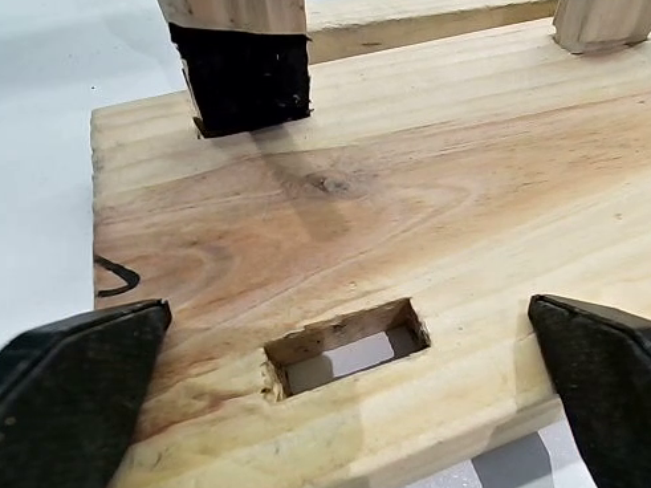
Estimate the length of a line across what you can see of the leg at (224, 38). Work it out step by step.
Real size ≈ 4.2 cm
Opposite edges: (173, 43), (305, 32)
Apparent size = √((305 − 173)² + (43 − 32)²) = 132 px
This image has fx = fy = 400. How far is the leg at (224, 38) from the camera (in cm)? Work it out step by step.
Distance from the camera = focal length × real size / apparent size = 400 × 4.2 / 132 = 12.7 cm
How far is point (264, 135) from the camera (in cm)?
13.4
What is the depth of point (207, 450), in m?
0.079
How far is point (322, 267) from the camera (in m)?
0.103
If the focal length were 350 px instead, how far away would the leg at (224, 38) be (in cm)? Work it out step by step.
Distance from the camera = focal length × real size / apparent size = 350 × 4.2 / 132 = 11.1 cm
